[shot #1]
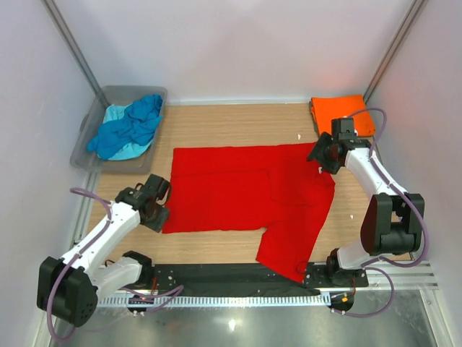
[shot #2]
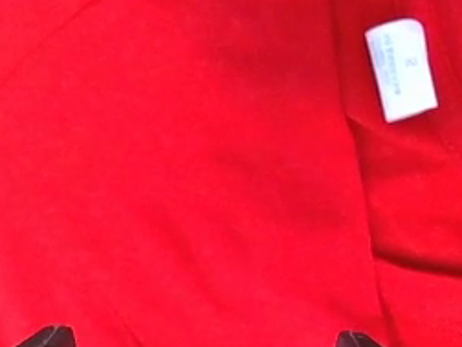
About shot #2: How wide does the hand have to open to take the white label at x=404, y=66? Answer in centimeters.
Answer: 1.4
